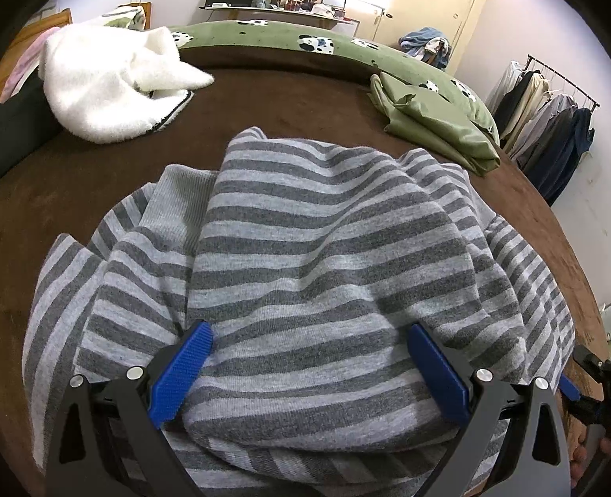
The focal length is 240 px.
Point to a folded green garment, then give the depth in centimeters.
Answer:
(435, 113), 34.7 centimeters

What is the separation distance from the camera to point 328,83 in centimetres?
49.8

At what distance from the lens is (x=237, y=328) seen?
0.105m

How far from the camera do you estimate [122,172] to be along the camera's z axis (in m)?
0.196

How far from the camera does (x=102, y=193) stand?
0.174 meters

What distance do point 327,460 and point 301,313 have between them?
0.222 feet

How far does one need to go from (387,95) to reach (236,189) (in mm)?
453

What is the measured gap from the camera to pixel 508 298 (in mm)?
99

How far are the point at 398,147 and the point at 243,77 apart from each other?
0.378 meters

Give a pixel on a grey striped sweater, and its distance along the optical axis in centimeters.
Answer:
(320, 247), 13.0 centimeters

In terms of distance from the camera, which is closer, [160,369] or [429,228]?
[160,369]

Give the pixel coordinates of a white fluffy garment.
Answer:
(108, 90)

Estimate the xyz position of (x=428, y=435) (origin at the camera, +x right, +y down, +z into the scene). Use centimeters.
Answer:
(4.6, 7.0, 6.2)

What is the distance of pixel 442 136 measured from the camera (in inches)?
14.15

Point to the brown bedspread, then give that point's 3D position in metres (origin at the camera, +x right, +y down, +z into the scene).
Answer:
(289, 101), at (-0.029, -0.260, 0.372)

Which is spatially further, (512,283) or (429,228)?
(512,283)

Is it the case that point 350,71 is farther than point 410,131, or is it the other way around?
point 350,71

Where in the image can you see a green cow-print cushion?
(313,46)

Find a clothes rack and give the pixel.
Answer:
(549, 113)

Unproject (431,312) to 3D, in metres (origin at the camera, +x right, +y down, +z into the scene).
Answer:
(0.058, 0.029, 0.098)

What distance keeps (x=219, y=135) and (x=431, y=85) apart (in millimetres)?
700

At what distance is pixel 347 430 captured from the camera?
6.7cm

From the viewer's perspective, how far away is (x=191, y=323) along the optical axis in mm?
108
